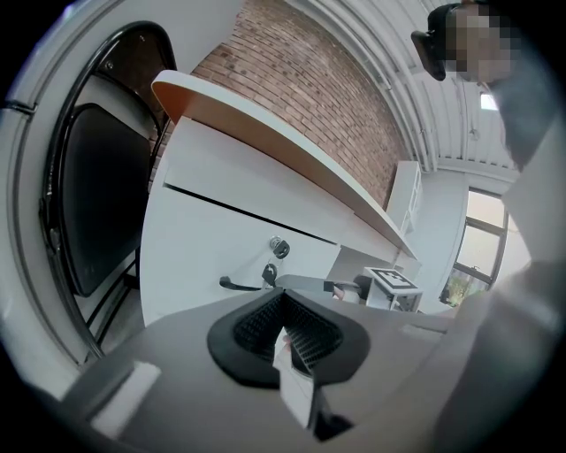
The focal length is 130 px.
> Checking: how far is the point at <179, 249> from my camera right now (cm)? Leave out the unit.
14.1
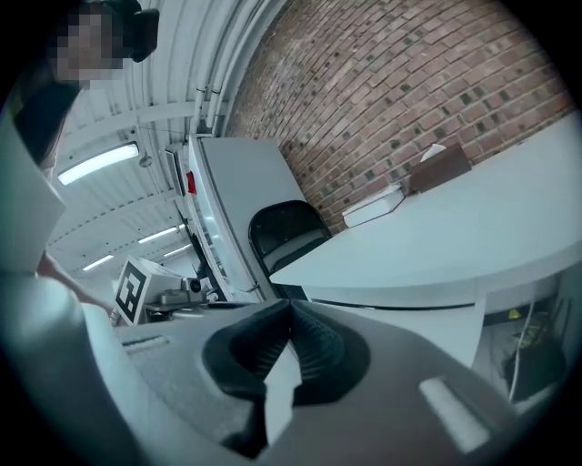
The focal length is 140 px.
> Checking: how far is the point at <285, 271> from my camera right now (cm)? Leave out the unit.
30.2
